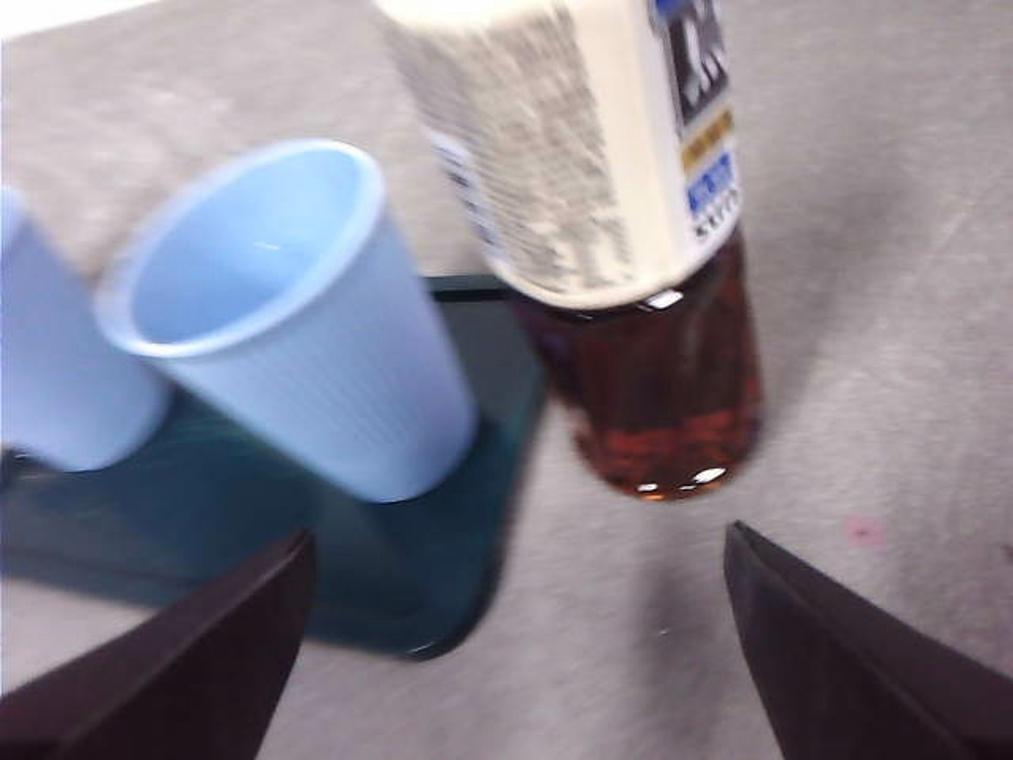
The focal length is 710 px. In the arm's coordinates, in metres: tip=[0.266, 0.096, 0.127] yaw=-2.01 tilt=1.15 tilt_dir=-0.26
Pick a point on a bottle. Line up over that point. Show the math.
Bottle: pixel (575, 114)
Going straight down, the gripper lands at: (659, 731)
Gap right in the picture ≈ 0.026 m, ignoring height (the point only appears left of the landing spot because of the viewpoint)
Gap up in the picture ≈ 0.050 m
Picture right, in the arm's axes = (cos(yaw), sin(yaw)) = (cos(-2.01), sin(-2.01)) = (-0.425, -0.905)
Picture up, in the arm's axes = (-sin(yaw), cos(yaw)) = (0.905, -0.425)
Move = gap right · picture right + gap up · picture up = 0.026 · (-0.425, -0.905) + 0.050 · (0.905, -0.425) = (0.034, -0.045) m
Target = tip + move = (0.266, 0.096) + (0.034, -0.045) = (0.300, 0.051) m
Length of the move = √(0.034² + (-0.045)²) = 0.056 m
Lined up before moving (within 0.02 m)? 0.056 ≥ 0.02, so no
